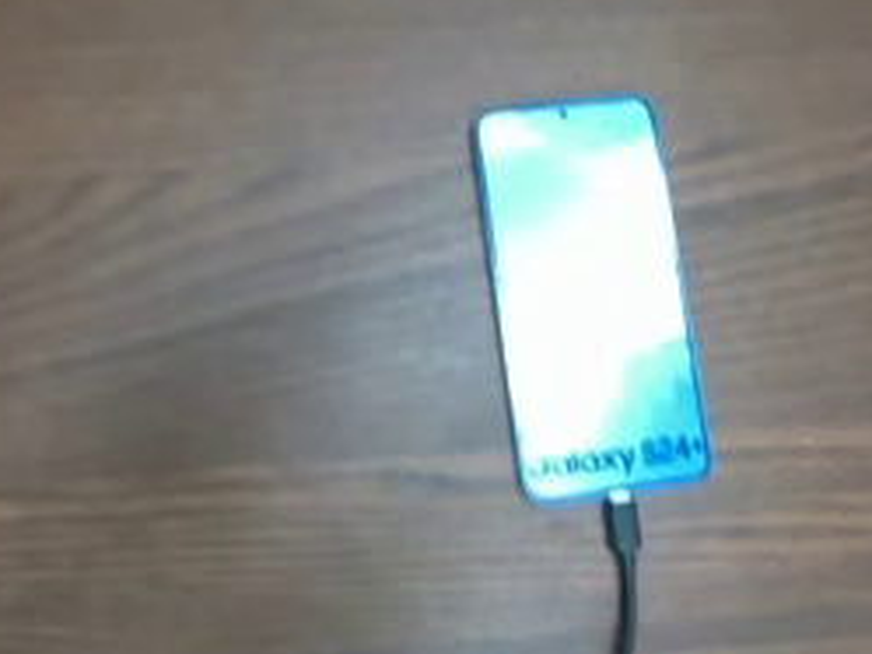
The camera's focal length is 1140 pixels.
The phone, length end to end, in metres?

approx. 0.156 metres

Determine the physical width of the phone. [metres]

approx. 0.077 metres

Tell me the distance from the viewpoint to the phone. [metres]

approx. 0.463 metres

